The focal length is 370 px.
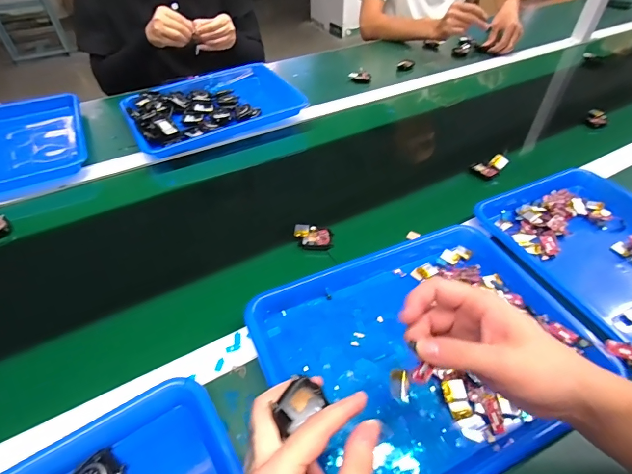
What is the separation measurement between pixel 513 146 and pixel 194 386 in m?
1.399

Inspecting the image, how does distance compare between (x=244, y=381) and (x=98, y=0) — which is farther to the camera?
(x=98, y=0)

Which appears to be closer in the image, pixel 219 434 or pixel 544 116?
pixel 219 434

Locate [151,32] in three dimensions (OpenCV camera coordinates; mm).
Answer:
(-351, -436, 788)

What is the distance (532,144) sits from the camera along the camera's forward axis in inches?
52.53

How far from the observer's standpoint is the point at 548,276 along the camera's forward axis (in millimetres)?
464

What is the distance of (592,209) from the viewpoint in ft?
1.820

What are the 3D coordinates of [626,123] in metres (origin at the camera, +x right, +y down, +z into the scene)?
(0.936, -0.341, 1.122)

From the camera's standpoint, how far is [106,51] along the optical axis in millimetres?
873

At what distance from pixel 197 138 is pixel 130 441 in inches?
19.96

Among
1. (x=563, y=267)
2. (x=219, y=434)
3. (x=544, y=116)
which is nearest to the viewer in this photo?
(x=219, y=434)

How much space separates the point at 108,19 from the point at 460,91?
0.925 metres

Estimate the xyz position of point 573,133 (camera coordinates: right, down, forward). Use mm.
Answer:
(841, -339, 1218)

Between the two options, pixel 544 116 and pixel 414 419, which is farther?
pixel 544 116

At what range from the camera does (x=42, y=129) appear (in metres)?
0.740

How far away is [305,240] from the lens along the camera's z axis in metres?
0.520

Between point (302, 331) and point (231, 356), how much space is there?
3.18 inches

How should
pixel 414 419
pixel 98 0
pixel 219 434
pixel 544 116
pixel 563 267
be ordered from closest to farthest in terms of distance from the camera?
pixel 219 434 → pixel 414 419 → pixel 563 267 → pixel 98 0 → pixel 544 116

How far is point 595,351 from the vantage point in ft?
1.264

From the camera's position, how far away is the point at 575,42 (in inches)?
41.57

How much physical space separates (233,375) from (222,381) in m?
0.013

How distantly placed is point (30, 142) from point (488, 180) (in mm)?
854

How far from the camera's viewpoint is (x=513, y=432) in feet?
1.136
